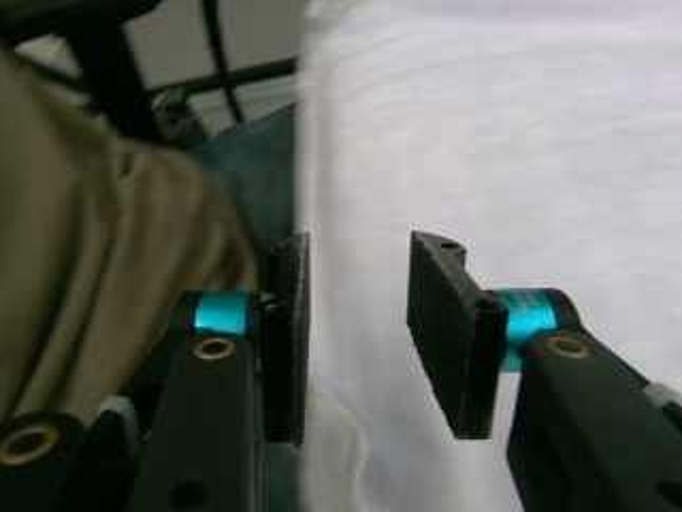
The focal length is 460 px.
Give me the range from the camera to the spot at (288,355). I need it in centimeters. Answer in a sentence. I'd say 7.8 centimeters.
Say whether the spot at (574,205) sits closer to the lens than the spot at (452,137) does. Yes
Please identify which of the spot at (158,254) and the spot at (195,393) is nearest the camera. Tell me briefly. The spot at (195,393), by the look of it.
how about the spot at (386,295), is it farther than 8 centimeters from the camera Yes
is the spot at (388,451) further away than 7 centimeters from cam Yes
Distance of the spot at (452,137) relative to the spot at (158,254) in centimeters? Tell me briefly. Roughly 18.3 centimeters.
